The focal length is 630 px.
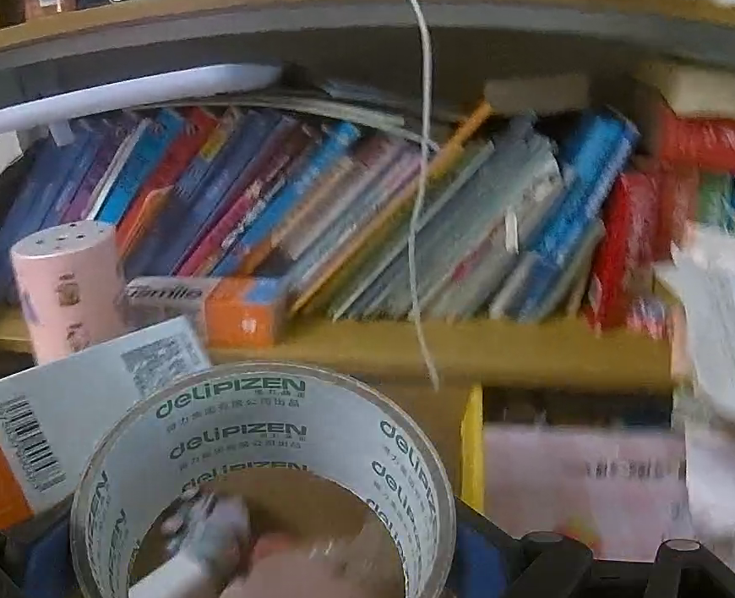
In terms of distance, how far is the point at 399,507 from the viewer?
141mm

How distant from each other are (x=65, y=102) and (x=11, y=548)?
40.8cm

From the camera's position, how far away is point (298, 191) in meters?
0.520

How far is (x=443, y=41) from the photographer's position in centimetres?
54.6

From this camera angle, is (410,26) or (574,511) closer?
(574,511)

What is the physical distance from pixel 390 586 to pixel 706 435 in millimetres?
243

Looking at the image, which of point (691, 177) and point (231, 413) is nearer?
point (231, 413)

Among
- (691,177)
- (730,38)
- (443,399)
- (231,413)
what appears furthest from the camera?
(691,177)

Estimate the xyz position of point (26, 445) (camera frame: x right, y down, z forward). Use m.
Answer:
(-0.092, 0.039, 0.150)

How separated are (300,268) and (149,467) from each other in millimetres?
424

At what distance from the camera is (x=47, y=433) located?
0.516ft

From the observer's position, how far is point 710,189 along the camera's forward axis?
0.506 metres

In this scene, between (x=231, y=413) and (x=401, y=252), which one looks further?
(x=401, y=252)

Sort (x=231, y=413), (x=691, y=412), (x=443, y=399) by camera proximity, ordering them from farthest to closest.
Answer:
(x=691, y=412) > (x=443, y=399) > (x=231, y=413)

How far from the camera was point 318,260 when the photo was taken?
547mm

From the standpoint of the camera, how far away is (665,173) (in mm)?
495

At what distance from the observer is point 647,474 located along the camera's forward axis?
0.423 meters

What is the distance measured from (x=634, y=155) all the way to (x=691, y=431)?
24.1 centimetres

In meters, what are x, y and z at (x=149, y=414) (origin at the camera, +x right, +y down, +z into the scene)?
(-0.048, 0.025, 0.131)

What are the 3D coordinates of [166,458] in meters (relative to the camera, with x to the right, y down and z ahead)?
(-0.046, 0.037, 0.139)

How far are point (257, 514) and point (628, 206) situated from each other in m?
0.372

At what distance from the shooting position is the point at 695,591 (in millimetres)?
78

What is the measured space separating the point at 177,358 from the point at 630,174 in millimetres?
418
